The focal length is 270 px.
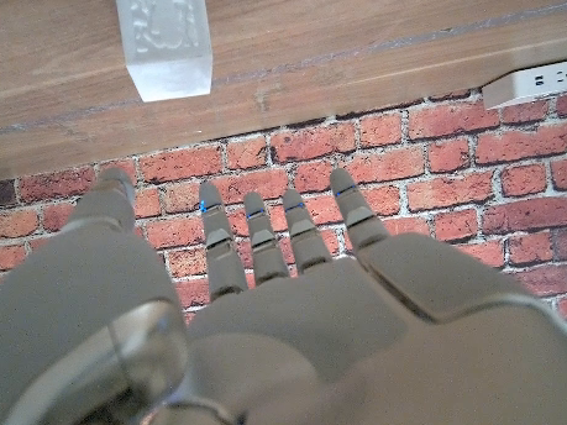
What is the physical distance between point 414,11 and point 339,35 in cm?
6.7

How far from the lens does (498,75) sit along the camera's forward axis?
57.6 cm

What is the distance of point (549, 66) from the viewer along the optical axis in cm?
55.0

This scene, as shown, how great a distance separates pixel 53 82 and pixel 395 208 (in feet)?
2.018

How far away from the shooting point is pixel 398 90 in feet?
1.723

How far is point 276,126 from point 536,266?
2.022 feet

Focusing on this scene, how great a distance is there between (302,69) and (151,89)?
21.4 cm

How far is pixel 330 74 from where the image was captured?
38.0 centimetres

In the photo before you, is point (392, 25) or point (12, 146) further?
point (12, 146)

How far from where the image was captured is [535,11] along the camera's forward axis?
0.343 metres

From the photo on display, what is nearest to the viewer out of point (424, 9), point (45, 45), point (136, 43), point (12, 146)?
point (136, 43)

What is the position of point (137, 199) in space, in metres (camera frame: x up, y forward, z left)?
(0.027, 0.574, 0.329)

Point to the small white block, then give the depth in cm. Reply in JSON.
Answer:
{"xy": [162, 38], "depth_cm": 15.8}

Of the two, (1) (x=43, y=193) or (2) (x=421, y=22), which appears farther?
(1) (x=43, y=193)

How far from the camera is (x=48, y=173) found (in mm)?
557

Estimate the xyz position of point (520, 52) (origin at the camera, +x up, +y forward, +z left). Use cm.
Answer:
(21.5, 46.9, -34.0)

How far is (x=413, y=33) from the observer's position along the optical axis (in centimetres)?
32.3

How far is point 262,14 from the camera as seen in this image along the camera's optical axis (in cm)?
22.5
